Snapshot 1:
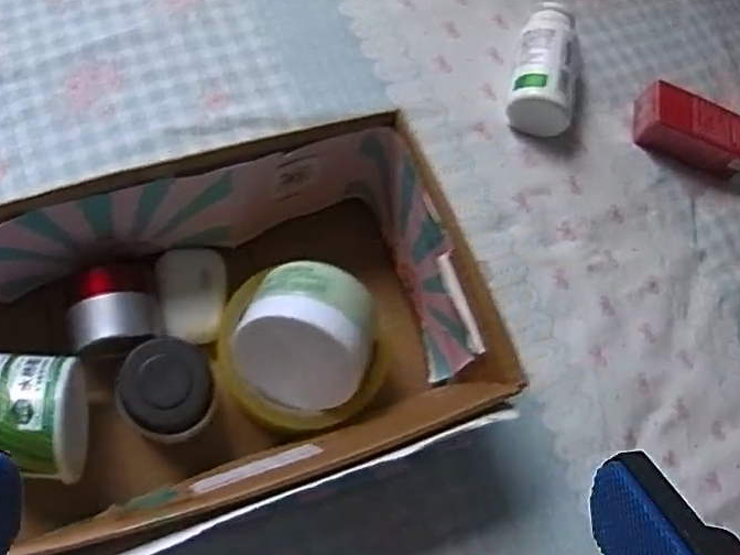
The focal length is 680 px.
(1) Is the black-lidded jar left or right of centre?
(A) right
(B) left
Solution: (B) left
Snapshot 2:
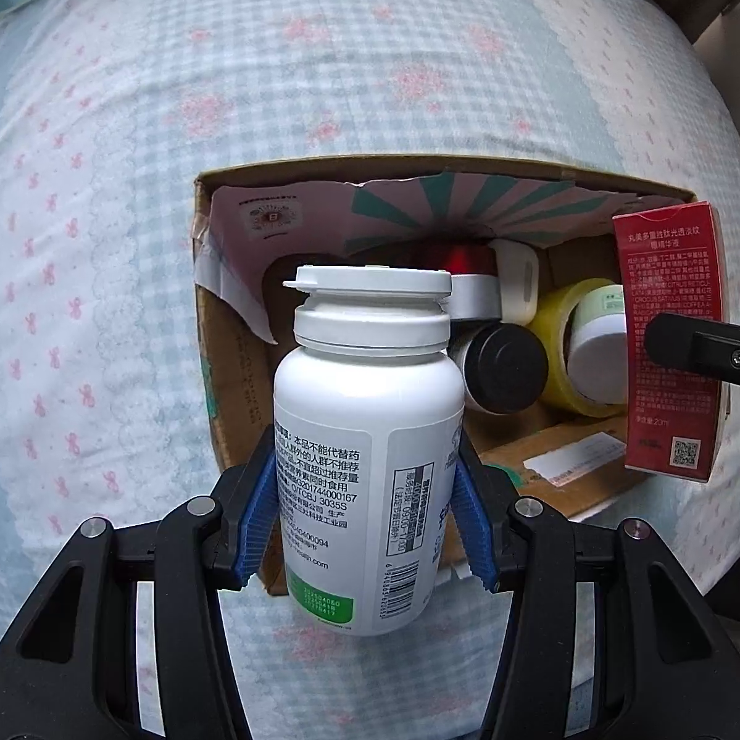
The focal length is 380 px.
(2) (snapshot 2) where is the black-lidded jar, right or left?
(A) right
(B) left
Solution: (A) right
